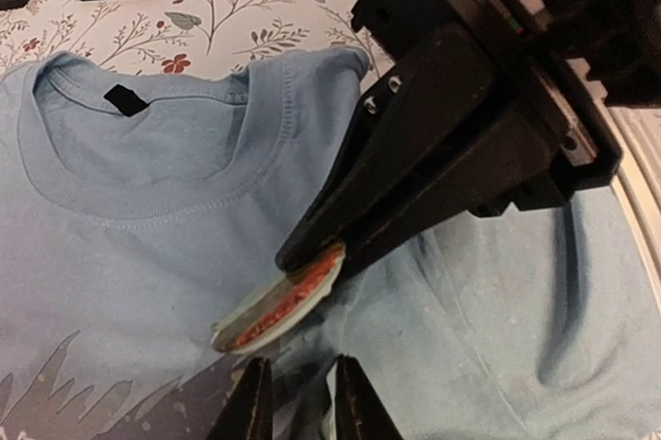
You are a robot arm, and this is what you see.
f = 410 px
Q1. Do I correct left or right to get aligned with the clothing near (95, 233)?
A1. Left, as far as I can tell.

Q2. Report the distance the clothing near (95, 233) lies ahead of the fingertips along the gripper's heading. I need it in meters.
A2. 0.073 meters in the pointing direction.

